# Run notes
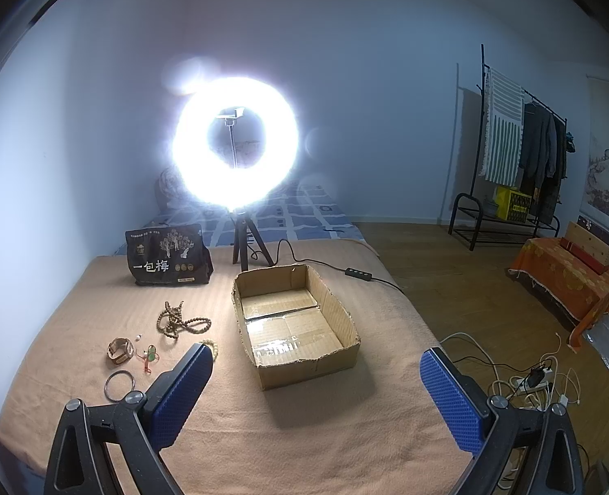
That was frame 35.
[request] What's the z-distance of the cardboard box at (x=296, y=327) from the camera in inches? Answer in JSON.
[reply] {"answer_in": 18.1}
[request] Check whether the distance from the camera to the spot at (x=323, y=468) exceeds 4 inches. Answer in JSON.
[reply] {"answer": true}
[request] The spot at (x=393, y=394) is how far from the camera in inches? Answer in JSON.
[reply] {"answer_in": 12.7}
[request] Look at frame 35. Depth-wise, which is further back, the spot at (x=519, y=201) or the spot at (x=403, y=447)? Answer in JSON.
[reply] {"answer": "spot at (x=519, y=201)"}
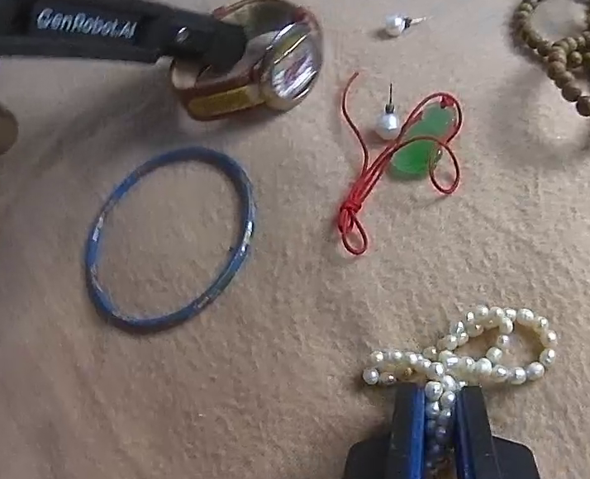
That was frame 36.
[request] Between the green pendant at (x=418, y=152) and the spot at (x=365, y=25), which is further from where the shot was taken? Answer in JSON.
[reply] {"answer": "spot at (x=365, y=25)"}
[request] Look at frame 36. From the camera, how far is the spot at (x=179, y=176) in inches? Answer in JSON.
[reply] {"answer_in": 7.4}
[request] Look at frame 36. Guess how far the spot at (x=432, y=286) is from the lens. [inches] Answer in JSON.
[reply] {"answer_in": 5.5}
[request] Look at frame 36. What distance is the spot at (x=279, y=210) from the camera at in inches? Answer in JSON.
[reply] {"answer_in": 6.6}
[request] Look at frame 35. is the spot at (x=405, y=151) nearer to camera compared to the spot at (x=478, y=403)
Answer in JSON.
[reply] {"answer": false}
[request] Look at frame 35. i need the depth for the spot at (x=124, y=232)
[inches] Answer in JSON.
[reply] {"answer_in": 35.9}
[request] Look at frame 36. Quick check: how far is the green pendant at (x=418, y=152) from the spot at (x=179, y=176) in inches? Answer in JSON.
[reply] {"answer_in": 3.5}
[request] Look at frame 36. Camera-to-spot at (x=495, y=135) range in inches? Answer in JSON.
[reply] {"answer_in": 6.3}
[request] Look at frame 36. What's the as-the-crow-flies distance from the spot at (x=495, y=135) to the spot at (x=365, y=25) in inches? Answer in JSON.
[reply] {"answer_in": 3.3}
